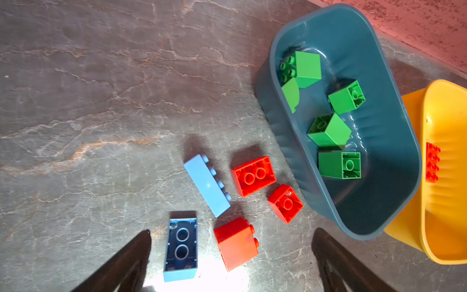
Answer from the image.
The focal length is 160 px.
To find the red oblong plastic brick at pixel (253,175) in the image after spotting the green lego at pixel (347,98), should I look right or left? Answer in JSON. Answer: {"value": "left"}
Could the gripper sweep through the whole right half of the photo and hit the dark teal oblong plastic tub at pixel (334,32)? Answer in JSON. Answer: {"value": "yes"}
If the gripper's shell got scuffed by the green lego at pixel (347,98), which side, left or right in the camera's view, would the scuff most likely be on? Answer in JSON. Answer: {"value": "right"}
